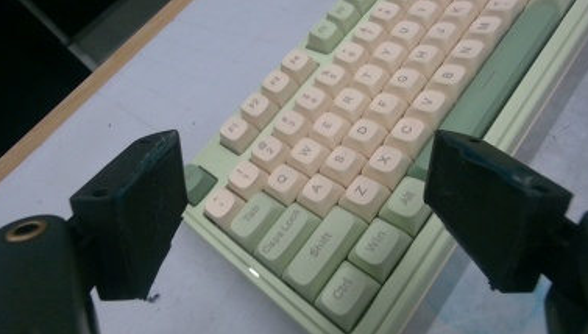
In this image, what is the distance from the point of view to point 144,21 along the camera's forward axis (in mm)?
1542

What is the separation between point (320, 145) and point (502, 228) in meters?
0.105

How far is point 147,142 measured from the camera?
0.311 ft

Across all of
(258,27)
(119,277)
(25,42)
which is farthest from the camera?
(25,42)

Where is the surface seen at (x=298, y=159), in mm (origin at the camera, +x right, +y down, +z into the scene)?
(2, -3, 172)

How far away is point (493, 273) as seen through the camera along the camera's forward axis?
0.265ft

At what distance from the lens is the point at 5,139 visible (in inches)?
53.84

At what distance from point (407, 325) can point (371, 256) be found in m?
0.037

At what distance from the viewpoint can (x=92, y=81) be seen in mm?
419

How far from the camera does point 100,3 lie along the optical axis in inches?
54.98

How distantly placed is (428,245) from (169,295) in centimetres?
14.4

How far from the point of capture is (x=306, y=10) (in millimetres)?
306

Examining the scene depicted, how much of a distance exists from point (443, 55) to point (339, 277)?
131mm

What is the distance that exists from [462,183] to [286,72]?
0.465 feet

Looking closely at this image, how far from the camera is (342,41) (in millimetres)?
215

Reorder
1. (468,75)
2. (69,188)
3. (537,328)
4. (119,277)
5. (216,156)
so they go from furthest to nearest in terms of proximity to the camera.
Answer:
1. (69,188)
2. (216,156)
3. (468,75)
4. (537,328)
5. (119,277)

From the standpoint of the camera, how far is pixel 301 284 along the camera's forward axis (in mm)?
137

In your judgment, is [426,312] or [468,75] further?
[468,75]

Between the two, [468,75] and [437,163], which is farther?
[468,75]

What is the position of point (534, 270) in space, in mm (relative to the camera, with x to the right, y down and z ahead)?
(54, 23, 76)

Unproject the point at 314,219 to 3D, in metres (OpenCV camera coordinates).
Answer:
(0.009, 0.024, 0.154)

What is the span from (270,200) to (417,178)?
0.068m

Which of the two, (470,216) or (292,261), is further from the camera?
(292,261)
